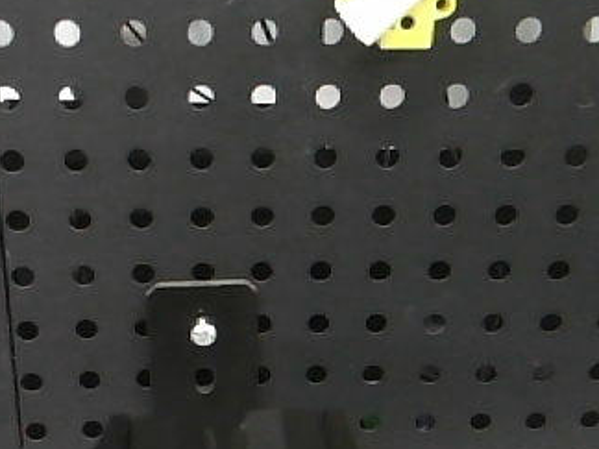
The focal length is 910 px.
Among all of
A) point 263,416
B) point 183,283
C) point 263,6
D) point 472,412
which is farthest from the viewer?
point 472,412

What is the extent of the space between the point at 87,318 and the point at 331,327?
67mm

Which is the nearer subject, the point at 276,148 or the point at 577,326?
the point at 276,148

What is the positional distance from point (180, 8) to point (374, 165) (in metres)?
0.06

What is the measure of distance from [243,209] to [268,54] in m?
0.04

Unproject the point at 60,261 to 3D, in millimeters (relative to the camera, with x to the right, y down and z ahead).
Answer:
(-63, 10, 236)

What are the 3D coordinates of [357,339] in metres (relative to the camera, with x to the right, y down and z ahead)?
(0.016, 0.032, 0.254)

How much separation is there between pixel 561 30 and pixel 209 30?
0.09 metres

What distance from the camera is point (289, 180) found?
0.23 meters

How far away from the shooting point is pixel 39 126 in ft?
0.73

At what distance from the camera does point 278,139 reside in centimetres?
23.1

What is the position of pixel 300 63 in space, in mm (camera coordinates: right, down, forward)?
(0, -39, 225)

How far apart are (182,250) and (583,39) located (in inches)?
4.43

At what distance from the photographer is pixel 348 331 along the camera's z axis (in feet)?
0.83

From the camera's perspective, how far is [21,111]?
0.22 m

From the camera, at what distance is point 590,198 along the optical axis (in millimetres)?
245

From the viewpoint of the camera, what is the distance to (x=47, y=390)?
0.25m

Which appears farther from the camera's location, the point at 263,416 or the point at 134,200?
the point at 134,200

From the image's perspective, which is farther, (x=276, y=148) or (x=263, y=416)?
(x=276, y=148)

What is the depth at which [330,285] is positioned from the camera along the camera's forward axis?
24.7 cm

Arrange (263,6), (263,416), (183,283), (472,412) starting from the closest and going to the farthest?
(263,416) → (263,6) → (183,283) → (472,412)

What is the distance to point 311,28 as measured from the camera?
222 millimetres

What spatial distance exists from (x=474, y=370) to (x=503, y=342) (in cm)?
1.1
